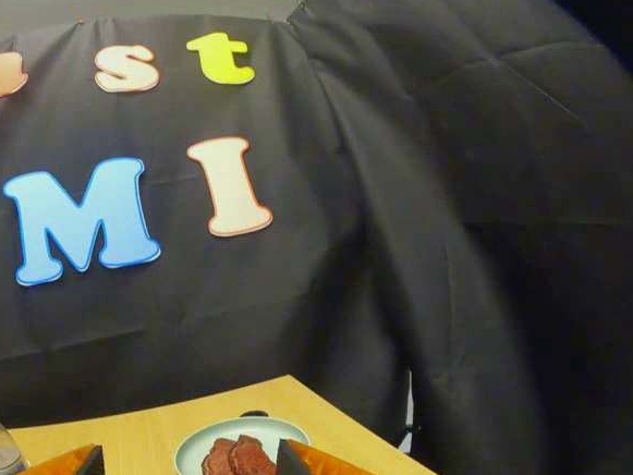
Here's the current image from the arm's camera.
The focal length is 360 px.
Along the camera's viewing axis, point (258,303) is thirty-one inches out.
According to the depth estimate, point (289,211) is thirty-five inches from the camera.
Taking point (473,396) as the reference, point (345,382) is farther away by seven inches.
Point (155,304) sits twenty-eight inches from the camera.
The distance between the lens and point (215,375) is twenty-nine inches.
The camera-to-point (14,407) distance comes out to twenty inches.
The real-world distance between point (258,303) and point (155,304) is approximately nine inches.
